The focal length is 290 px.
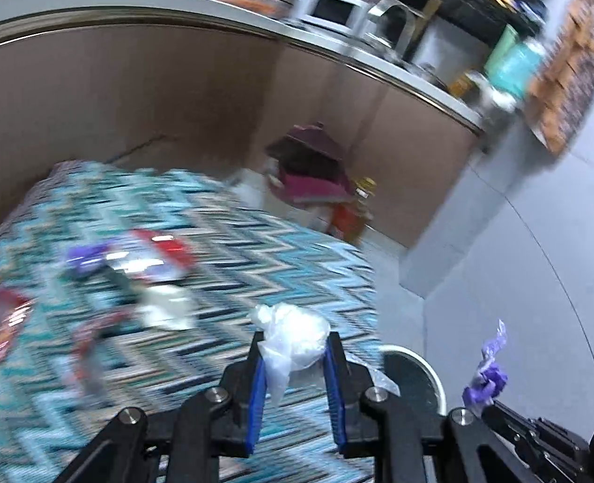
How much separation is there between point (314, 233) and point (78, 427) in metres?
0.414

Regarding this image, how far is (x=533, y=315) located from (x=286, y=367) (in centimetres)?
73.5

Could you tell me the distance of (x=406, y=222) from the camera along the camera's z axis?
4.185ft

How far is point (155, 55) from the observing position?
474mm

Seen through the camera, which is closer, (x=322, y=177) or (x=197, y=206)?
(x=197, y=206)

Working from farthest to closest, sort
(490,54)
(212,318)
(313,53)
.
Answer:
(490,54), (313,53), (212,318)

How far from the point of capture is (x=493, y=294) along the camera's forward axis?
0.737 meters

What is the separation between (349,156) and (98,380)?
46.54 inches

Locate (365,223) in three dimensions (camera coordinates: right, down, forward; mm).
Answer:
(282, -77, 1163)

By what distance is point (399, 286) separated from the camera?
4.044 feet

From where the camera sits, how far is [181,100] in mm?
660

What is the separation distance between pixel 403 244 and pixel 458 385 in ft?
2.562

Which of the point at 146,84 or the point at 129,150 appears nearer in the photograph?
the point at 146,84

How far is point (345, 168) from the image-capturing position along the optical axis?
122.6 cm

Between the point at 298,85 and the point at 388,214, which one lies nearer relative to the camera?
the point at 298,85

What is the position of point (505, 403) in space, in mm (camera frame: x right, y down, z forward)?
(492, 366, 460)

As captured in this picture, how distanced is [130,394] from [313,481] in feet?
0.601

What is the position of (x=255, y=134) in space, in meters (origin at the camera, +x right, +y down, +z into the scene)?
(-0.191, -0.499, 1.268)

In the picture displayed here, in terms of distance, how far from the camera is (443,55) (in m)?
1.203

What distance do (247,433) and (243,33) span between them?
0.976m

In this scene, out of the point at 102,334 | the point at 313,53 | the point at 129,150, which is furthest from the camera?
the point at 313,53

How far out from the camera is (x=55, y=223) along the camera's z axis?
0.301 metres

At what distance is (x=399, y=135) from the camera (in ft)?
3.532
